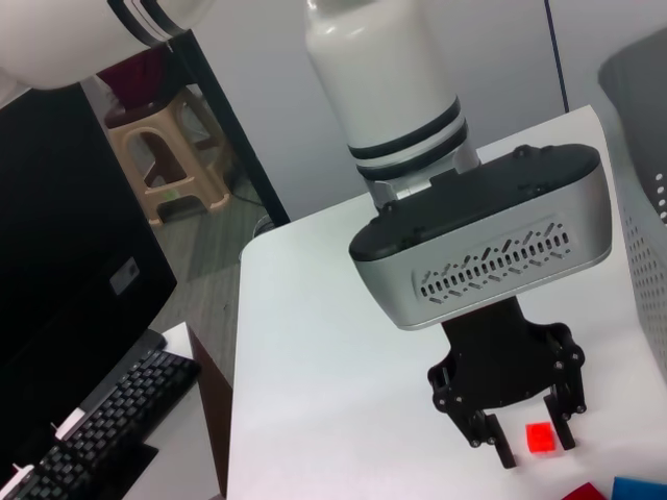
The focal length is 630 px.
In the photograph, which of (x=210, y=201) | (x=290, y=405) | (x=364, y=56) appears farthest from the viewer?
(x=210, y=201)

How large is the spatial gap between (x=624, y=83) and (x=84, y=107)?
0.61 meters

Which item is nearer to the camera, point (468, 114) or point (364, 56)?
point (364, 56)

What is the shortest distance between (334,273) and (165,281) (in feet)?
1.27

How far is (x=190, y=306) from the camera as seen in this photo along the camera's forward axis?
2040 millimetres

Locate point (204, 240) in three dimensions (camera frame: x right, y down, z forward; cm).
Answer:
(-50.0, -5.2, 234.2)

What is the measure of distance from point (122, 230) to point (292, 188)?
0.23 m

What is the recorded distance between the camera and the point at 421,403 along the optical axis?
0.47 m

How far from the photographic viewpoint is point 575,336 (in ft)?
1.51

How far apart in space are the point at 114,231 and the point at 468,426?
1.937 feet

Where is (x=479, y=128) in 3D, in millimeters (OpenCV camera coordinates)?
(180, -161, 813)

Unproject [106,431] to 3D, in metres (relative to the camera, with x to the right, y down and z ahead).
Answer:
(-0.311, 0.237, 0.851)

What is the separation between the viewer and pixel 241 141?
3.894 feet

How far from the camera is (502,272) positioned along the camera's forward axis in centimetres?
28.8

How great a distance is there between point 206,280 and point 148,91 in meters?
0.75

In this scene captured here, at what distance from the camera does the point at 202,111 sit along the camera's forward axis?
8.688 ft

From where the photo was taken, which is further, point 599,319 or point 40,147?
point 40,147

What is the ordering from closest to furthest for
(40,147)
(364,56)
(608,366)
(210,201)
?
(364,56) < (608,366) < (40,147) < (210,201)

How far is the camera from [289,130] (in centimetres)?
80.2

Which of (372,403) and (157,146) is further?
(157,146)

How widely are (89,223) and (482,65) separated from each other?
1.693ft

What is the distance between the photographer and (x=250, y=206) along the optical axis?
2410 millimetres

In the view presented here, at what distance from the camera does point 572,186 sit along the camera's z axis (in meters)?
0.27
